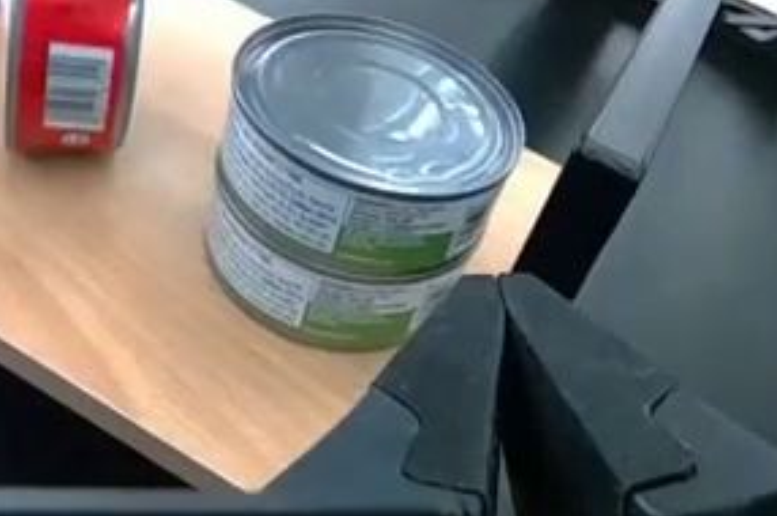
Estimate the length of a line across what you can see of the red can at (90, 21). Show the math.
Physical span ≈ 3.4 cm
Edges: (9, 13), (139, 26)
Span in the image = √((139 − 9)² + (26 − 13)²) = 131 px
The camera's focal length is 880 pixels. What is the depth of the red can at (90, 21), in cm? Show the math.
Depth = focal length × physical span / span in the image = 880 × 3.4 / 131 = 22.8 cm
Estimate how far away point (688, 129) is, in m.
0.515
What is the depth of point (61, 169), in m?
0.280
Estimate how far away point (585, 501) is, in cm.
6.7
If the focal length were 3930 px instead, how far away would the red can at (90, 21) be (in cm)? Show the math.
Depth = focal length × physical span / span in the image = 3930 × 3.4 / 131 = 102.0 cm
